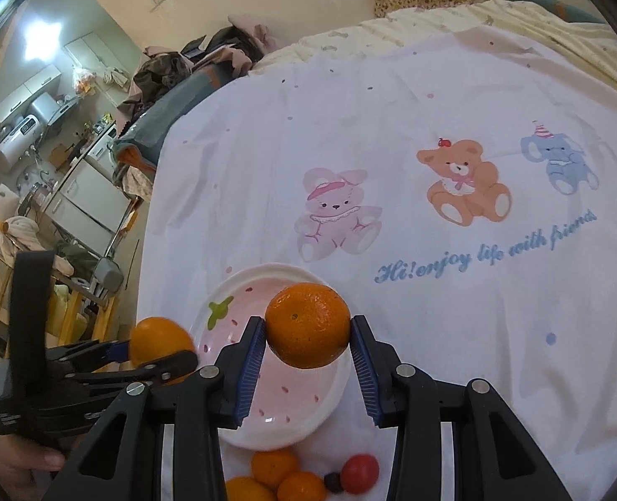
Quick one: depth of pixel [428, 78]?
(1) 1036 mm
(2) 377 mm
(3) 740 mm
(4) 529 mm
2
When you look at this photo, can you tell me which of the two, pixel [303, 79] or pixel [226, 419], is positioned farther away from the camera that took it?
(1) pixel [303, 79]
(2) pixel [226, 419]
1
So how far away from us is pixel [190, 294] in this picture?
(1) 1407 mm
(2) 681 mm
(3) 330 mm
3
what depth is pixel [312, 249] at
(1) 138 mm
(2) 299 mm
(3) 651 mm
2
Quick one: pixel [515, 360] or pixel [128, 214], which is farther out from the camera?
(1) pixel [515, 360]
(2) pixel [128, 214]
2
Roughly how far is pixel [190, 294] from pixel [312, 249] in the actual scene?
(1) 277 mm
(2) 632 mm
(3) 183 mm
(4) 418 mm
3
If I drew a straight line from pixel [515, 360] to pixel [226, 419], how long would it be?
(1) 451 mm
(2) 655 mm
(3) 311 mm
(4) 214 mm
4
